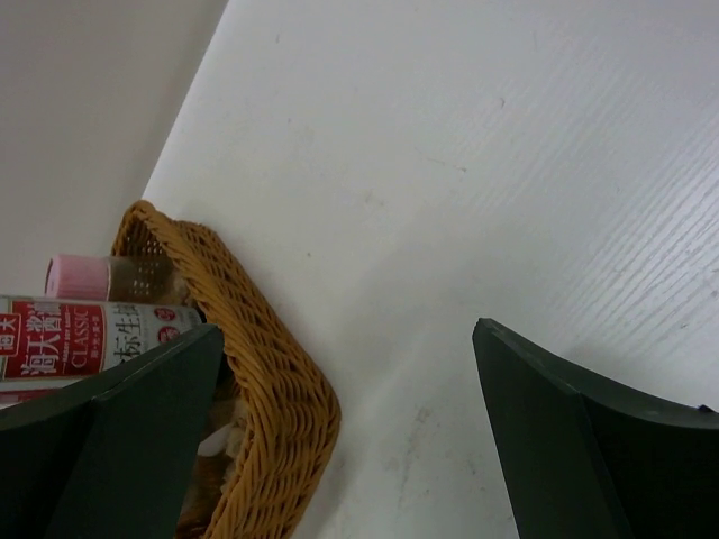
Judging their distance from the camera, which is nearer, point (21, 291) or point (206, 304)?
point (206, 304)

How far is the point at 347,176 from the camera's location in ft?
0.944

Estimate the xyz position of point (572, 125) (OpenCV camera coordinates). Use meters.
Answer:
(0.092, -0.065, 0.192)

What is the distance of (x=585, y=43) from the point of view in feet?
0.634

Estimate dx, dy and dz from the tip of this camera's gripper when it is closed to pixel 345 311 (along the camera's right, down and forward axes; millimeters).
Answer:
(-5, 4, 121)

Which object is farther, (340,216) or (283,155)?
(283,155)

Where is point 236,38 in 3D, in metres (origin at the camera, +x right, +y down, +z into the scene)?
(-0.124, -0.234, 0.436)

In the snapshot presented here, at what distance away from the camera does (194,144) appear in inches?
18.28

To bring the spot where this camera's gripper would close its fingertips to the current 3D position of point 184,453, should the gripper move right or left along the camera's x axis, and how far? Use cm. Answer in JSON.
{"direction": "left", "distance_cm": 4.2}

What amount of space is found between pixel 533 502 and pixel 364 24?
0.303 metres

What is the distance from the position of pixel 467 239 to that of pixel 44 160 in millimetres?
518

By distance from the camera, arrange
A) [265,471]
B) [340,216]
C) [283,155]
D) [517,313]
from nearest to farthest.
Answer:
[517,313] → [265,471] → [340,216] → [283,155]

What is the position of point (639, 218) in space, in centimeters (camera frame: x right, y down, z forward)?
(10.7, -2.1, 16.8)

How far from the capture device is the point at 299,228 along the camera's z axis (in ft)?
1.032

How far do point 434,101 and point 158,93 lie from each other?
16.11 inches

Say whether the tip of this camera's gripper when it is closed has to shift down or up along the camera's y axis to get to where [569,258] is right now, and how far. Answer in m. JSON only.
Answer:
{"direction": "up", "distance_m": 0.025}

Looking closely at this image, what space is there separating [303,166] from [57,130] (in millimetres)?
355

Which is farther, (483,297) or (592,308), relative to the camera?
(483,297)

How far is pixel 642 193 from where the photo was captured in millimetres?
169

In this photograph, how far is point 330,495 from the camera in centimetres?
25.5

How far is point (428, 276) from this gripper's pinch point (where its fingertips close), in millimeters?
93

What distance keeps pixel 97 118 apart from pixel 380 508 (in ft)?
1.691

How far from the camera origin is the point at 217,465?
0.294 metres

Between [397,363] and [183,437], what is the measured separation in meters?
0.138

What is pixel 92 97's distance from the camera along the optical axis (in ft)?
1.603

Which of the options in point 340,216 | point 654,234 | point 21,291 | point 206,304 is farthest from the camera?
point 21,291

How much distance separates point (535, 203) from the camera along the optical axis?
198 millimetres
